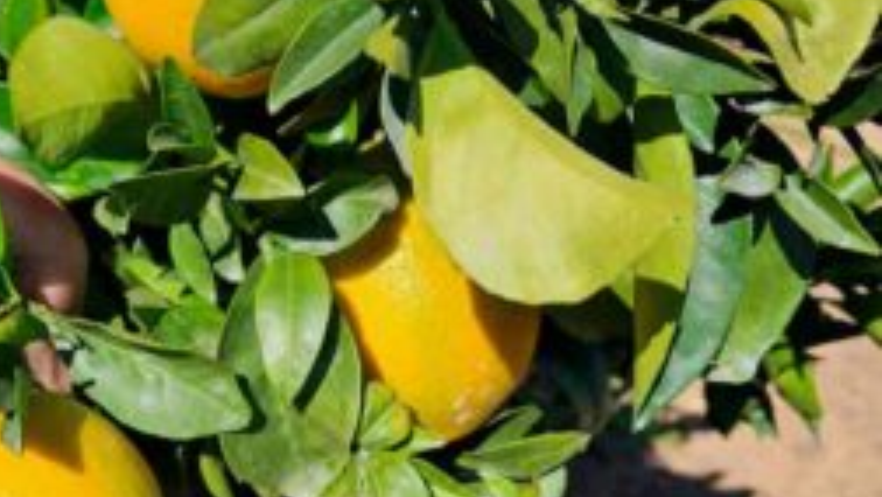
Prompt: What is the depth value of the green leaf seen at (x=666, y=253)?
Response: 24.4 in

